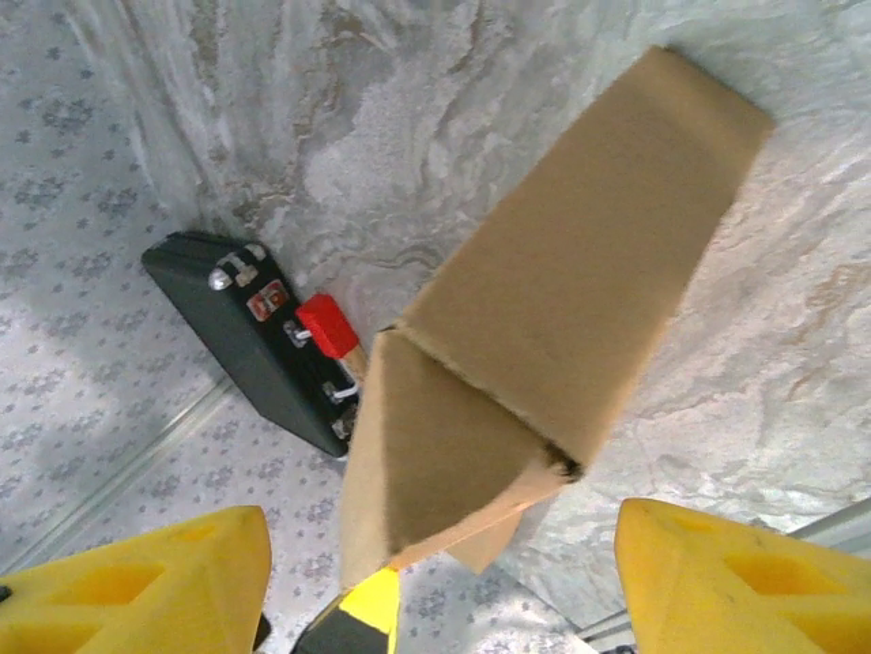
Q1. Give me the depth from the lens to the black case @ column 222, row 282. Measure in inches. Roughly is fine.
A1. Depth: 20 inches.

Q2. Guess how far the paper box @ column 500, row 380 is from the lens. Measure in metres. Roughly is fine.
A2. Close to 0.12 metres.

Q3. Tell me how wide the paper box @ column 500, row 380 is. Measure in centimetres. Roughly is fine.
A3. Looks like 5 centimetres.

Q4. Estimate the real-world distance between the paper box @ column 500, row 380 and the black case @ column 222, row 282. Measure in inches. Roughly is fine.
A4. Best guess: 18 inches.

